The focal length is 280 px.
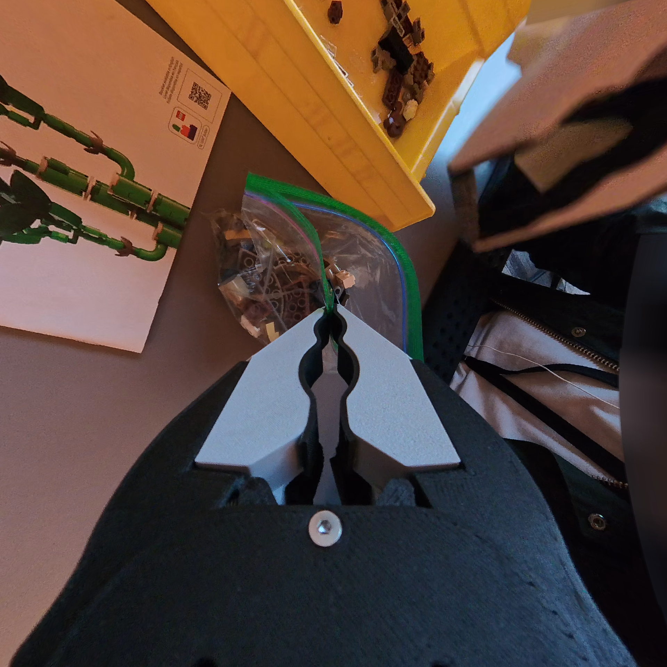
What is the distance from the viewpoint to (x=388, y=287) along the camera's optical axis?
0.161 m

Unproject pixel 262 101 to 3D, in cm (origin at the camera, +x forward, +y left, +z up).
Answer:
(19.1, 4.8, 15.9)

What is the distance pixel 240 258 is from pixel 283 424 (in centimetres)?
13.7

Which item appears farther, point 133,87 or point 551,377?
point 551,377

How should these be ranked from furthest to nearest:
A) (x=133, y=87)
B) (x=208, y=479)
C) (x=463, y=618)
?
(x=133, y=87)
(x=208, y=479)
(x=463, y=618)

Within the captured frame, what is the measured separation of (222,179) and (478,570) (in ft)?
0.807

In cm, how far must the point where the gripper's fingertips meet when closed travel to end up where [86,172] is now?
16.8

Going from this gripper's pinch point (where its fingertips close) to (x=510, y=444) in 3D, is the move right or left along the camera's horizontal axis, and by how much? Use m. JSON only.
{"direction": "right", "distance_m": 0.193}

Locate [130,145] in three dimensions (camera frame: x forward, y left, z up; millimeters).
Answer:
(175, 127, 118)

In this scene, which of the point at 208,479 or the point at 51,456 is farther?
the point at 51,456

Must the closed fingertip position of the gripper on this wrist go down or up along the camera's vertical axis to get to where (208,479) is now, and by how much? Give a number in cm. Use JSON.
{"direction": "down", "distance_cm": 4.7}

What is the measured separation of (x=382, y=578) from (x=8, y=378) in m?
0.230

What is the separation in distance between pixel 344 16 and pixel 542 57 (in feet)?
0.788

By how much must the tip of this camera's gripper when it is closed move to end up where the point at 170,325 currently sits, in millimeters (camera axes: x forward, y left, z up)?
(51, 118, -9)

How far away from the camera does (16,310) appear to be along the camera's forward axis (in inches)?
6.30

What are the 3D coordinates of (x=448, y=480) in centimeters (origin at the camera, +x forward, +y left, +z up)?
(6.1, -2.5, -3.2)

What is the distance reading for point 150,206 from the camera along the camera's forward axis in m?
0.186

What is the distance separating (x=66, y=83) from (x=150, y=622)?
0.248m

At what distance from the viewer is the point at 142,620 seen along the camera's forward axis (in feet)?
0.133

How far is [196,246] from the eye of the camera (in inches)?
8.07

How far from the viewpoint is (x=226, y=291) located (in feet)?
0.606

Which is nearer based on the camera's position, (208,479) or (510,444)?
(208,479)

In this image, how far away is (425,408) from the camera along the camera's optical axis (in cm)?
7.8

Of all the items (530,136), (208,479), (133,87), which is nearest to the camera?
(208,479)

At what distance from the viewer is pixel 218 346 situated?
225mm

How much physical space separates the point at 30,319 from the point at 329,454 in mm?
267

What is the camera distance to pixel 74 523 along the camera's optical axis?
0.628 feet
